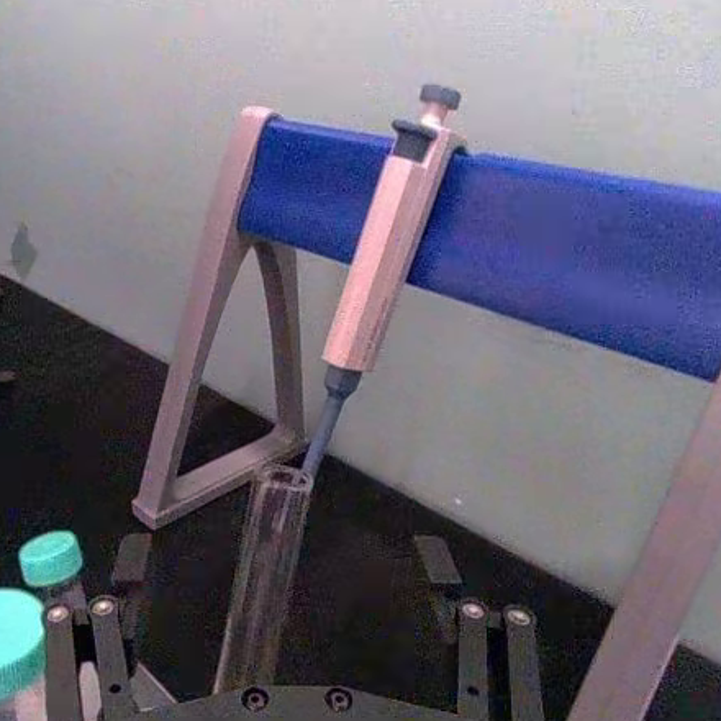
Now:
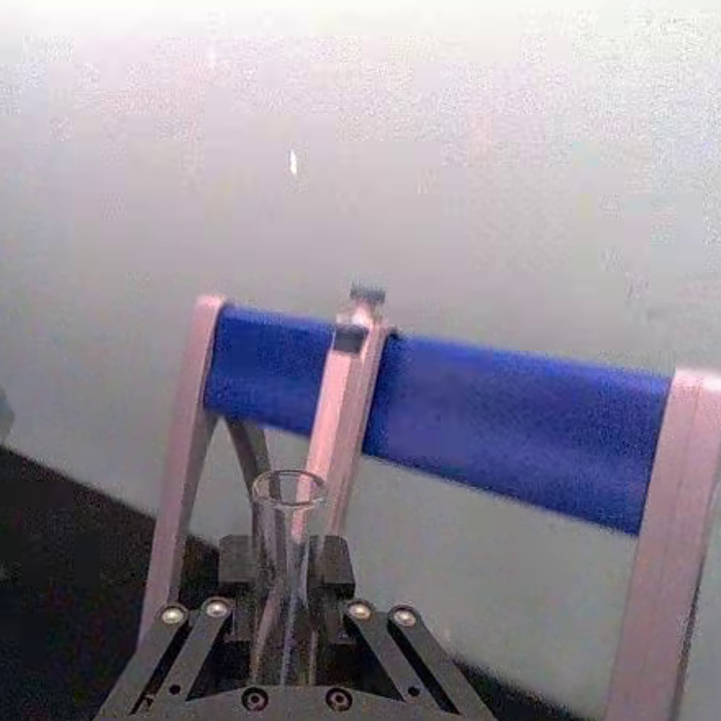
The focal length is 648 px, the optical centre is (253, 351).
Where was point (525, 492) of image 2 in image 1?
[590, 330]
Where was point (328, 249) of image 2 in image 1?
[393, 76]
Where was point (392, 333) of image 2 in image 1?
[461, 146]
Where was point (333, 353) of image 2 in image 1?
[392, 159]
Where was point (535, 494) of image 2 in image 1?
[602, 332]
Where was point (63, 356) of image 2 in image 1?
[90, 191]
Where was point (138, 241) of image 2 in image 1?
[180, 63]
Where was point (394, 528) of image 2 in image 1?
[420, 390]
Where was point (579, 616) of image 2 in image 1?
[605, 494]
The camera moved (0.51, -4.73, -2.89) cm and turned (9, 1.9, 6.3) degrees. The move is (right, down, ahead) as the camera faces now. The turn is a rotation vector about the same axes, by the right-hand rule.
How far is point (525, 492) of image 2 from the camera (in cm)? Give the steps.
Match in image 1: (590, 330)
Lens distortion: small
Corrected for the turn = (590, 330) rotated by (-9, -1.9, -6.3) degrees = (565, 396)
Parallax in y = 396 - 492 = -96 px
Pixels from centre = 396 - 351 = 45 px
Depth = (focal length * move down - pixels from centre * move ahead) / parallax = (648 * (-4.73) - 45 * (-2.89)) / (-96) = (-3065.04 - (-130.05)) / (-96) = -2934.99 / (-96) = 30.6 cm
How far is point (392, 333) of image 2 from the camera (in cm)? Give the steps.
Match in image 1: (461, 146)
Lens distortion: small
Corrected for the turn = (461, 146) rotated by (-9, -1.9, -6.3) degrees = (413, 236)
Parallax in y = 236 - 333 = -97 px
Pixels from centre = 236 - 351 = -115 px
Depth = (focal length * move down - pixels from centre * move ahead) / parallax = (648 * (-4.73) - (-115) * (-2.89)) / (-97) = (-3065.04 - 332.35) / (-97) = -3397.39 / (-97) = 35.0 cm
